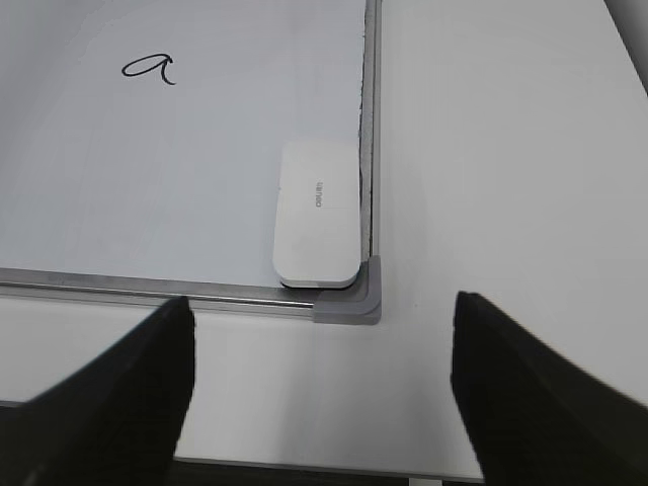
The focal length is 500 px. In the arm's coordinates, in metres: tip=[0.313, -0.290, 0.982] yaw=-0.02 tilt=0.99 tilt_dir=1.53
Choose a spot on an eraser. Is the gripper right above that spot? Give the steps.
Eraser: at (318, 213)
Going straight down, the gripper lands at: (306, 454)
Gap right in the picture ≈ 0.008 m
Gap up in the picture ≈ 0.155 m
Picture right, in the arm's axes = (cos(yaw), sin(yaw)) = (cos(-0.02), sin(-0.02)) = (1.000, -0.020)
Picture up, in the arm's axes = (-sin(yaw), cos(yaw)) = (0.020, 1.000)
Move = gap right · picture right + gap up · picture up = 0.008 · (1.000, -0.020) + 0.155 · (0.020, 1.000) = (0.011, 0.155) m
Target = tip + move = (0.313, -0.290) + (0.011, 0.155) = (0.324, -0.135) m
Distance to move = √(0.011² + 0.155²) = 0.155 m
Lined up (within 0.02 m)? 0.155 ≥ 0.02, so no
